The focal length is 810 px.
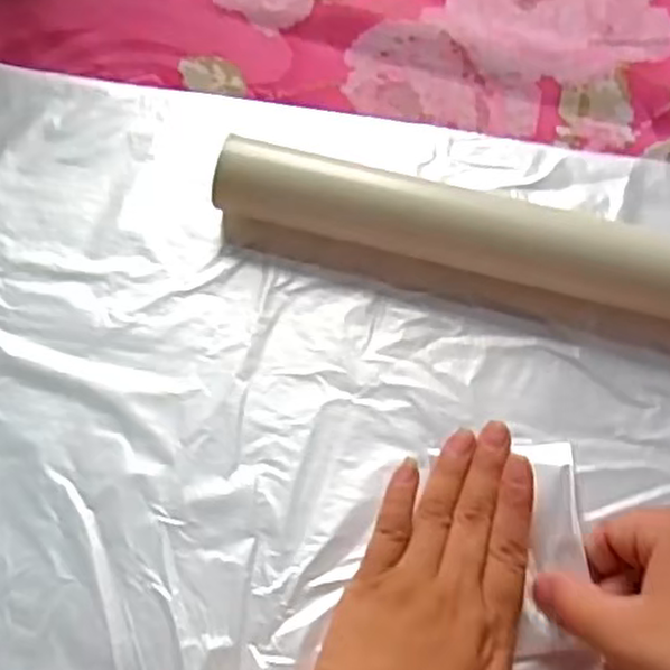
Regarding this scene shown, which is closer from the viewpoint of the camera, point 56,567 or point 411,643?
point 411,643

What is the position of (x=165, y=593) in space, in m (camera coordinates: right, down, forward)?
(-0.073, 0.110, 0.354)

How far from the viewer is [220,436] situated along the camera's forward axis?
0.38 m

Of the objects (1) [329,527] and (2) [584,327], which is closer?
(1) [329,527]

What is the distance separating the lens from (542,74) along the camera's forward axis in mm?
453

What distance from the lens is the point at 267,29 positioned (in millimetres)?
468

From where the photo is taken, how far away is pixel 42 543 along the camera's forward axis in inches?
14.26

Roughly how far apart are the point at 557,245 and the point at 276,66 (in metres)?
0.19

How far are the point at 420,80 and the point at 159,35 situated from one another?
157 mm

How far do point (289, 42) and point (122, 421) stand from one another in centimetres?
23.9

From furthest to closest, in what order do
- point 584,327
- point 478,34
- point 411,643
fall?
1. point 478,34
2. point 584,327
3. point 411,643

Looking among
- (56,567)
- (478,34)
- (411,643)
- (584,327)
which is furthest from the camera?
(478,34)

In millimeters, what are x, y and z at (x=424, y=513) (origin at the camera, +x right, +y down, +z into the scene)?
(38, 75, 356)

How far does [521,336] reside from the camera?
1.313ft

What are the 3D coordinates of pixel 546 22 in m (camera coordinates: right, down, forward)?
(0.124, -0.183, 0.469)

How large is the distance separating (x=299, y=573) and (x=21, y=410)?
0.15 m

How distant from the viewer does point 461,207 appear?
40.6cm

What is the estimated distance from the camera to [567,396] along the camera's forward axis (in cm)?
39.0

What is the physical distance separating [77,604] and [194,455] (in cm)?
7.9

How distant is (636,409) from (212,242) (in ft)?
0.72

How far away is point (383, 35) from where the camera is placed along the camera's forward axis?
462mm

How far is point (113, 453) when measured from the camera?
0.38 metres

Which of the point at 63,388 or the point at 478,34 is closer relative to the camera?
the point at 63,388
